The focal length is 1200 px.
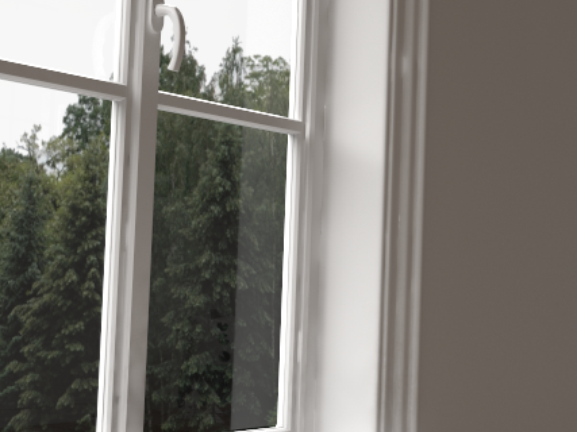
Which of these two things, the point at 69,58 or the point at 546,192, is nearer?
the point at 69,58

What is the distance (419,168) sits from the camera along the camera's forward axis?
238 centimetres

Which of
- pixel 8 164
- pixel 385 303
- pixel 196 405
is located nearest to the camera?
pixel 8 164

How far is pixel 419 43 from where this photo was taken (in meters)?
2.40

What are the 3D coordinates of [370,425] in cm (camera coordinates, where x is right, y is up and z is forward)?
(15, -40, 234)

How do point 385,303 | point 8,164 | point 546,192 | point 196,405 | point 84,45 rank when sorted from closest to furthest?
point 8,164
point 84,45
point 196,405
point 385,303
point 546,192

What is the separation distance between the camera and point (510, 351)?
107 inches

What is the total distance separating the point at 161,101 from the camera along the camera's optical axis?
206cm

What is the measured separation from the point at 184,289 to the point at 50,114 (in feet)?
1.45

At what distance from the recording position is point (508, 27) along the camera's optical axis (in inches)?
107

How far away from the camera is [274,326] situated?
2361 millimetres

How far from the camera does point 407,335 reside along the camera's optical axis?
2367mm

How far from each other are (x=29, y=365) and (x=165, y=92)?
0.54 m

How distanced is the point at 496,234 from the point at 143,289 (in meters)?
0.96

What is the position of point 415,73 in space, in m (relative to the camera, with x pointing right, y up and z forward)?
(0.25, 0.28, 2.39)

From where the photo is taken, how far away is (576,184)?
3.01 m

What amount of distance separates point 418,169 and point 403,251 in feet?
0.54

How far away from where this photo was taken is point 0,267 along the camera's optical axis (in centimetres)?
178

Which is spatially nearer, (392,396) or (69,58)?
(69,58)

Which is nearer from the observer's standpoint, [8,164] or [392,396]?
[8,164]

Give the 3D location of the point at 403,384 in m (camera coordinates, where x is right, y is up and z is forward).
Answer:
(0.22, -0.32, 2.36)

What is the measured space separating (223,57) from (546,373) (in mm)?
1159

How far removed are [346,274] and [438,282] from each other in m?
0.20
